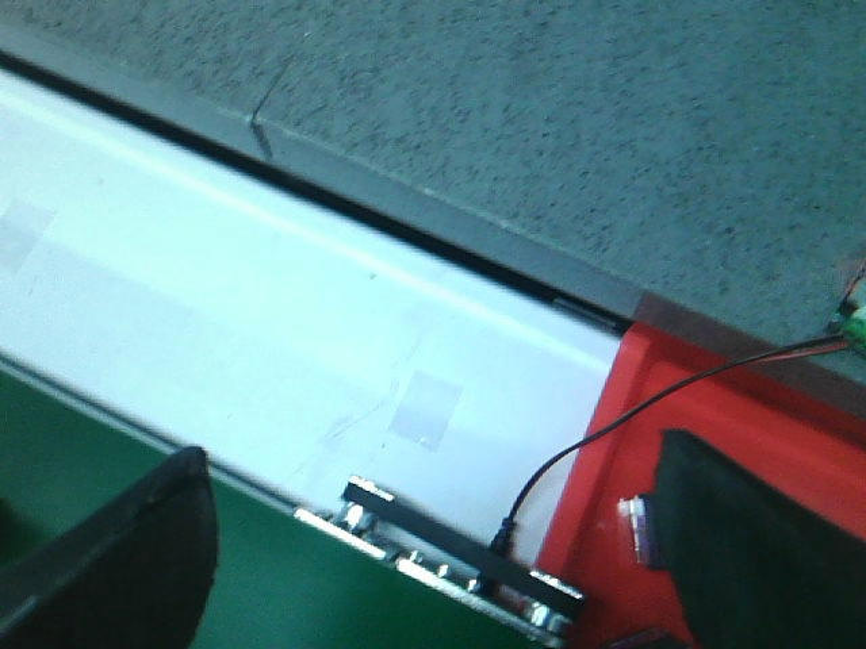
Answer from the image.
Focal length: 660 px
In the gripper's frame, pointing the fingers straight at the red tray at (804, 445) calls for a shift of 20 cm to the right and 13 cm down.
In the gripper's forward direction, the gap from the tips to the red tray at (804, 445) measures 22 cm.
